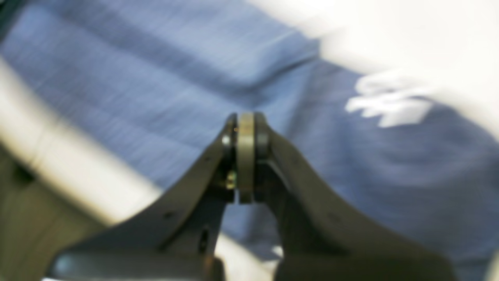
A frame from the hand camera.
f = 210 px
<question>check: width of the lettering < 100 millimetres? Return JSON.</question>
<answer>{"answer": true}</answer>
